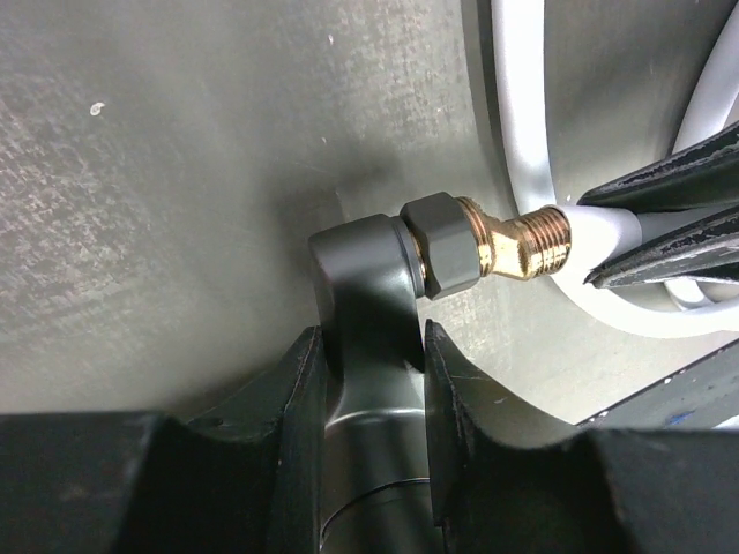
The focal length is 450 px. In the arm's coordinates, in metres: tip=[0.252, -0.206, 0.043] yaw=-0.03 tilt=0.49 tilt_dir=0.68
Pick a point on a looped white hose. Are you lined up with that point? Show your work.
Looped white hose: at (516, 17)
Going straight down, the gripper lands at: (378, 335)
Gap right in the image ≈ 0.046 m
Gap up in the image ≈ 0.090 m
Image right, in the arm's axes = (cos(yaw), sin(yaw)) = (cos(-0.03), sin(-0.03)) = (1.000, -0.030)
Image up, in the arm's axes = (-sin(yaw), cos(yaw)) = (0.030, 1.000)
Move = gap right · image right + gap up · image up = 0.046 · (1.000, -0.030) + 0.090 · (0.030, 1.000) = (0.049, 0.089) m
New position = tip + move = (0.252, -0.206) + (0.049, 0.089) = (0.301, -0.117) m
Length of the move = √(0.049² + 0.089²) = 0.102 m
Lined up (within 0.02 m)? 0.102 ≥ 0.02, so no
